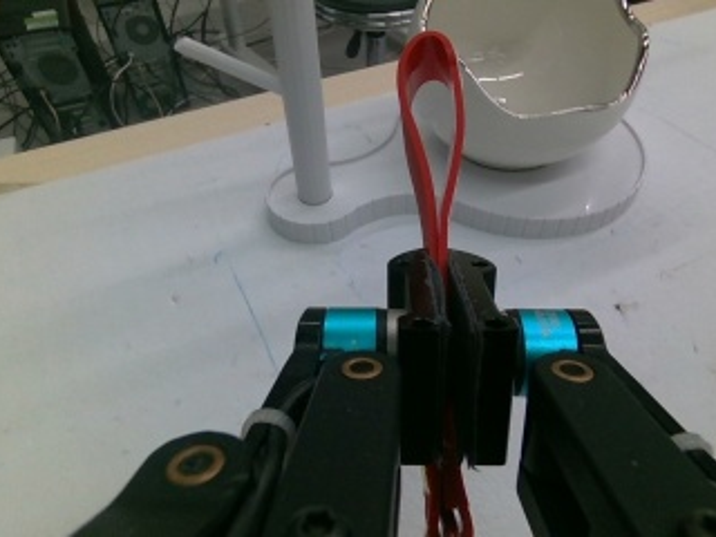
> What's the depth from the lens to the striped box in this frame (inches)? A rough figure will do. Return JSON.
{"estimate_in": null}
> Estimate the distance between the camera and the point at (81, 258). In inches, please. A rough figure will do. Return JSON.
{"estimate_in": 11}
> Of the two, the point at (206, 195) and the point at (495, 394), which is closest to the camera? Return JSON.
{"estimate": "point at (495, 394)"}
